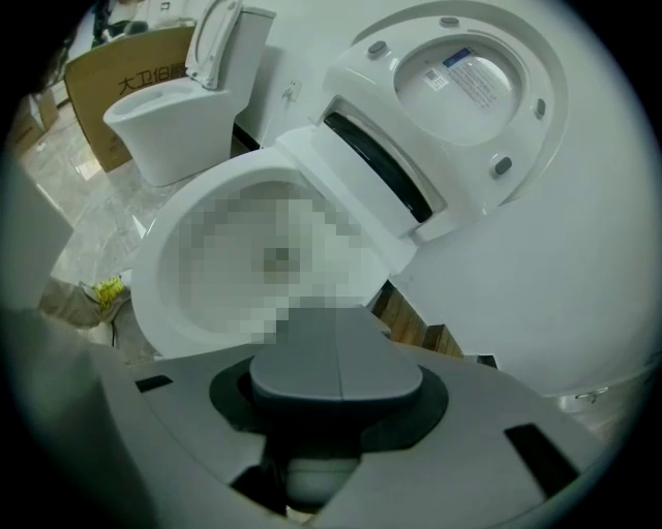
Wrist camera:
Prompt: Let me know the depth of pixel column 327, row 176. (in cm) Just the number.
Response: 30.2

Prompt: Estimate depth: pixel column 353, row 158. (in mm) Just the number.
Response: 271

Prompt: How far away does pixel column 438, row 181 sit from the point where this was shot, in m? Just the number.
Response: 0.223

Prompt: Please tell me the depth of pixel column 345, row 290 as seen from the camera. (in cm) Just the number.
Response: 28.2

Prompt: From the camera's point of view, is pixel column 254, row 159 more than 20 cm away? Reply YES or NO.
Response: YES

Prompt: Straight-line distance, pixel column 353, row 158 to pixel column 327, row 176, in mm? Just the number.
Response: 64

